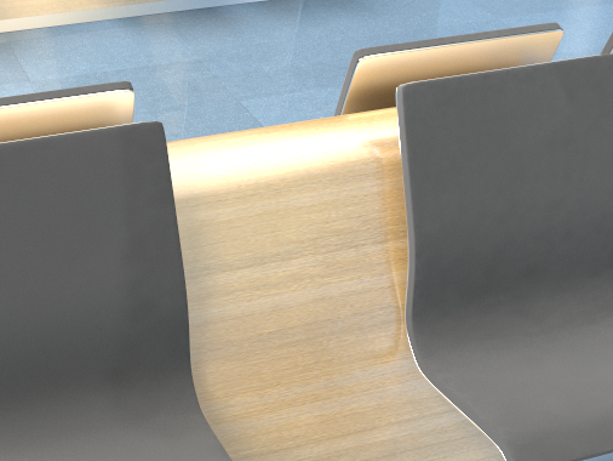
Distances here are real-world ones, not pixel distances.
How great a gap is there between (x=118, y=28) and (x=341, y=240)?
3.14 meters

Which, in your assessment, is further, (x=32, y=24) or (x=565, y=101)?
(x=32, y=24)

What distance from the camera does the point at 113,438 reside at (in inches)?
76.1

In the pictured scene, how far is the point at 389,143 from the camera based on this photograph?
2186 millimetres

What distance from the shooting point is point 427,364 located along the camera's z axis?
7.17 ft

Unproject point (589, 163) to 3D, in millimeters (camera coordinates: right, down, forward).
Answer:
(570, -133, 2280)

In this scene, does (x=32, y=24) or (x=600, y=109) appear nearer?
(x=600, y=109)

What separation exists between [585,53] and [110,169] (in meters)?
3.41

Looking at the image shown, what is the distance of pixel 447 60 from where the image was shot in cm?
235

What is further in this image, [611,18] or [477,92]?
[611,18]

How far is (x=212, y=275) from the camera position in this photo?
6.77 ft

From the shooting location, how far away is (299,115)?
4200 mm

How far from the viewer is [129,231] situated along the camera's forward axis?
1.91 m

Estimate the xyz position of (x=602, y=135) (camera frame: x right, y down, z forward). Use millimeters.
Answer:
(596, -189, 2285)

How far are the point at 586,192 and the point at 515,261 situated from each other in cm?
20

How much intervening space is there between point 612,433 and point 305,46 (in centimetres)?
314

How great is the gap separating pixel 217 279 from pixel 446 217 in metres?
0.47

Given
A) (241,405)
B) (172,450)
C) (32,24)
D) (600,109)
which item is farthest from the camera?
(32,24)

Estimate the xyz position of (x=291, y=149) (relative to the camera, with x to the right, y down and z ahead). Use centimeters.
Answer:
(-3, -16, 212)

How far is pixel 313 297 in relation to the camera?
216cm

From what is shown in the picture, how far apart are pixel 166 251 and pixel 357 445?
0.62 meters

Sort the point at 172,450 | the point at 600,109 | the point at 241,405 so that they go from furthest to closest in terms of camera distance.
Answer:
the point at 600,109, the point at 241,405, the point at 172,450

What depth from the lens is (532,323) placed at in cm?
231
